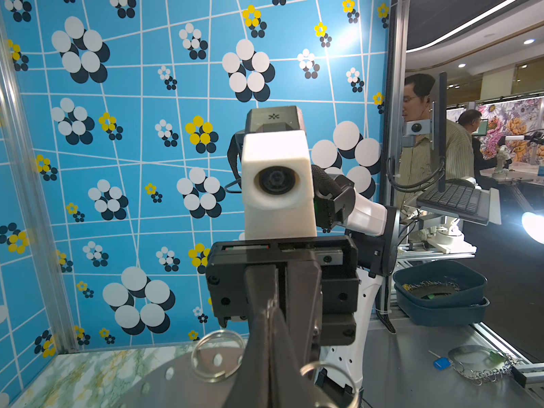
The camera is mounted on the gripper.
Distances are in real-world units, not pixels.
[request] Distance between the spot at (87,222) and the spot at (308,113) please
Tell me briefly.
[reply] 0.716 meters or so.
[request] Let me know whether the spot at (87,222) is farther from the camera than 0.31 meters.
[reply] Yes
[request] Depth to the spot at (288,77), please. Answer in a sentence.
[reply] It's about 0.619 meters away.
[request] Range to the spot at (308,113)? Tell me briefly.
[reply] Somewhere near 0.649 meters.
